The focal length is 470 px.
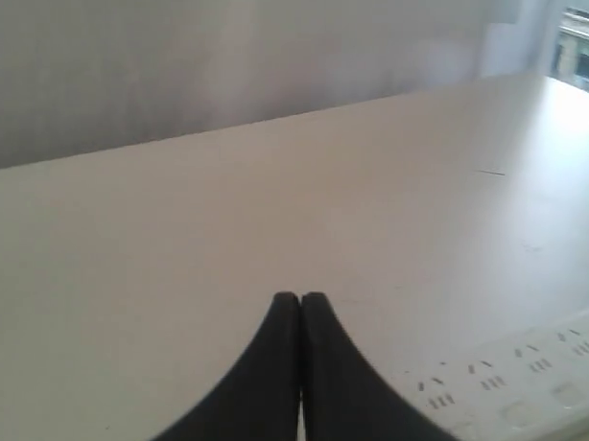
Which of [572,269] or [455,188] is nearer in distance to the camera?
[572,269]

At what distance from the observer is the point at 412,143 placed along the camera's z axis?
0.707 metres

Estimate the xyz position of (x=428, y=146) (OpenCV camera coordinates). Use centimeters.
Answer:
(19.8, -11.0, 69.7)

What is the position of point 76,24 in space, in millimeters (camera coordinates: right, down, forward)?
(-287, -258, 617)

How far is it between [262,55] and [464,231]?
425mm

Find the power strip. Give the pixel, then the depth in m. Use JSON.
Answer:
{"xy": [526, 380], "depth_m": 0.349}

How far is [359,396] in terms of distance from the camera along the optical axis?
0.075m

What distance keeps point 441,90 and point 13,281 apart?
77.1 centimetres

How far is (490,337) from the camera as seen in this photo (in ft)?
1.295

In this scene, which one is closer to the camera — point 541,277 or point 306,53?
point 541,277

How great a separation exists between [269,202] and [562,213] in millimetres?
339

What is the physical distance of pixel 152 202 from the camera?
1.859ft

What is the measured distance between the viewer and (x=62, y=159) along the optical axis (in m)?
0.660

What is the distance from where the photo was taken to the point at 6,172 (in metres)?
0.630

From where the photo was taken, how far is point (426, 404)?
1.097ft

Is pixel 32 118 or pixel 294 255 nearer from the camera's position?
pixel 294 255

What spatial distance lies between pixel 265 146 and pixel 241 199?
0.503ft

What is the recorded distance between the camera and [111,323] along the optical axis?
40.8 centimetres
